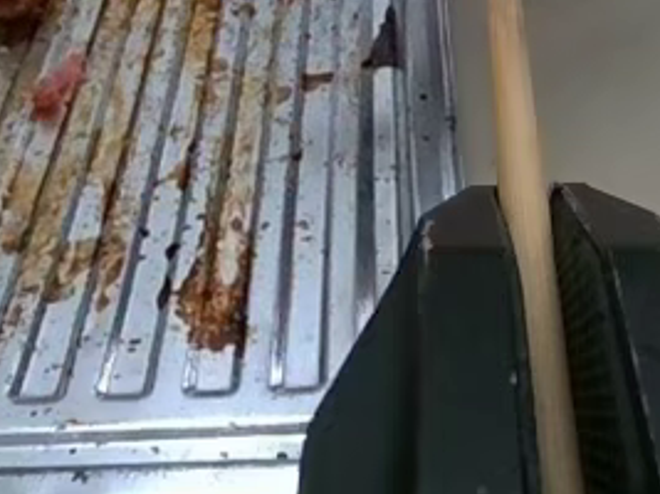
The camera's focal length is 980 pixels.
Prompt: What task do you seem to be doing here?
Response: I seem to be cleaning a dirty, ridged metal surface with a wooden-handled tool.

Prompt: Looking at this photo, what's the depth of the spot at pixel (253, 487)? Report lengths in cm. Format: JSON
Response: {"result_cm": 14.0}

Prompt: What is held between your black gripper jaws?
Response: A light wooden stick

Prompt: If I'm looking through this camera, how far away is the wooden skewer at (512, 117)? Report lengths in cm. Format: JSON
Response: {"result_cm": 11.3}

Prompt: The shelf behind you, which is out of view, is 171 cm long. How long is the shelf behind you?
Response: The shelf behind me is 171 cm long.

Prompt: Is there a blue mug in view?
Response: No, there isn't.

